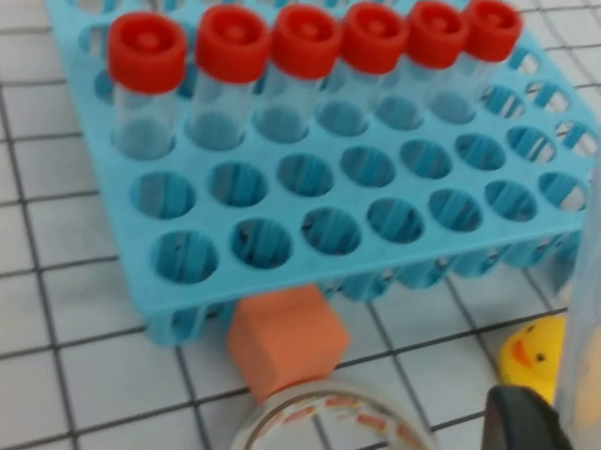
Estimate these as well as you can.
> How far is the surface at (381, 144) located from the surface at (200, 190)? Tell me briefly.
From the surface at (381, 144) to the surface at (200, 190) it is 9.8 cm.
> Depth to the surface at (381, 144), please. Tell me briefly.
The distance from the camera to the surface at (381, 144) is 36.9 cm.
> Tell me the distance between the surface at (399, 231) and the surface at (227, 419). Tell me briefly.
The distance from the surface at (399, 231) to the surface at (227, 419) is 11.9 cm.
